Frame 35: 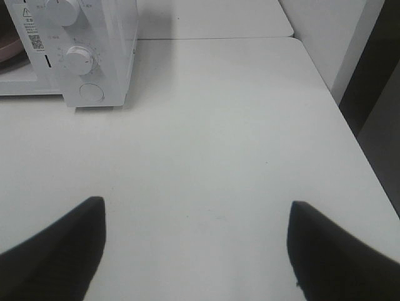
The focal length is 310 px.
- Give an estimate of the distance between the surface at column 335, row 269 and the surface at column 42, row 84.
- Close to 49.7 centimetres.
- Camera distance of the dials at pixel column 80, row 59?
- Roughly 42.5 centimetres.
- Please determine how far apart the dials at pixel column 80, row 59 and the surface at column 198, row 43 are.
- Around 31.3 centimetres.
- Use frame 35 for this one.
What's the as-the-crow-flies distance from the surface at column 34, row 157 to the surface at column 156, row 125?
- Roughly 18.1 centimetres in a straight line.
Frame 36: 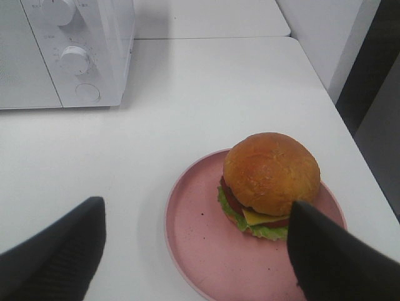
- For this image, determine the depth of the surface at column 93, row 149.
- It's 46.0 centimetres away.
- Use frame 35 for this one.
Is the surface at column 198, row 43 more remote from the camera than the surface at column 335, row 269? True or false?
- True.
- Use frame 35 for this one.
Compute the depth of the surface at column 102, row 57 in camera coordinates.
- The depth is 44.2 centimetres.
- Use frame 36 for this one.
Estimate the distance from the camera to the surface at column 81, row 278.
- Close to 9.6 centimetres.
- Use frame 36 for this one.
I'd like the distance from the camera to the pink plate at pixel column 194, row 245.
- The depth is 35.7 centimetres.
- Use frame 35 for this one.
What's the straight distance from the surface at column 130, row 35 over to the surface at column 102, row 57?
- Estimated: 16.0 centimetres.
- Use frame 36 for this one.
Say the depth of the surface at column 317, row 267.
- About 9.9 centimetres from the camera.
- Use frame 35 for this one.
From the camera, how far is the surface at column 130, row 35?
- It's 58.2 centimetres away.
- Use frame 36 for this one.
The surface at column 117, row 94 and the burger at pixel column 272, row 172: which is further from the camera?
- the surface at column 117, row 94
